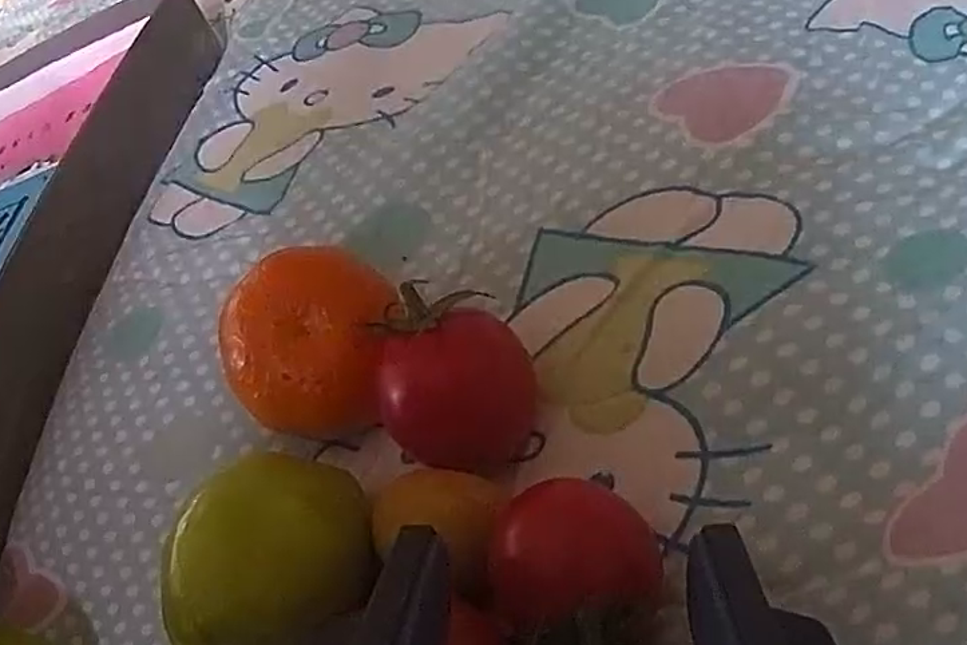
A straight line from the round red tomato at (570, 545) to the biggest orange at (302, 315) would be 7.3 cm long.
In terms of distance to the camera, between the biggest orange at (302, 315) and the round red tomato at (570, 545) the larger belongs to the biggest orange.
The width across the round red tomato at (570, 545) works out to 2.6 cm.
